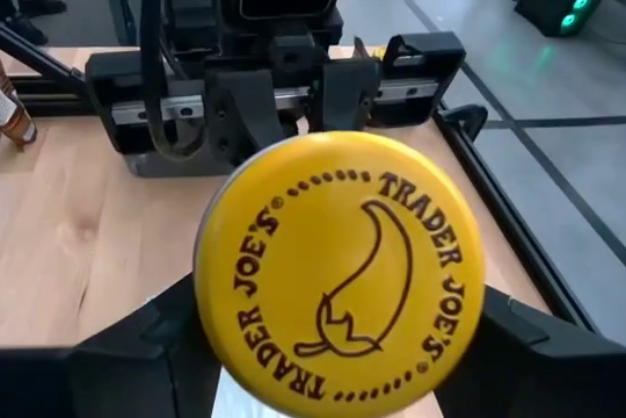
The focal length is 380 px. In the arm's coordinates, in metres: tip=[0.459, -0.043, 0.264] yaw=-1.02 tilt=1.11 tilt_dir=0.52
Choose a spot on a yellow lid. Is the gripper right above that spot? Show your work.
Yellow lid: pixel (339, 260)
Going straight down, the gripper lands: below the picture
Gap right in the picture ≈ -0.001 m
Gap up in the picture ≈ -0.023 m (as if seen from straight overhead; perspective puts the point's pixel above the landing spot)
Picture right, in the arm's axes = (cos(yaw), sin(yaw)) = (cos(-1.02), sin(-1.02)) = (0.523, -0.852)
Picture up, in the arm's axes = (-sin(yaw), cos(yaw)) = (0.852, 0.523)
Move = gap right × picture right + gap up × picture up = -0.001 × (0.523, -0.852) + (-0.023) × (0.852, 0.523) = (-0.020, -0.011) m
New position = tip + move = (0.459, -0.043) + (-0.020, -0.011) = (0.439, -0.054) m
Length of the move = √((-0.020)² + (-0.011)²) = 0.023 m
Lined up (within 0.02 m)? 0.023 ≥ 0.02, so no
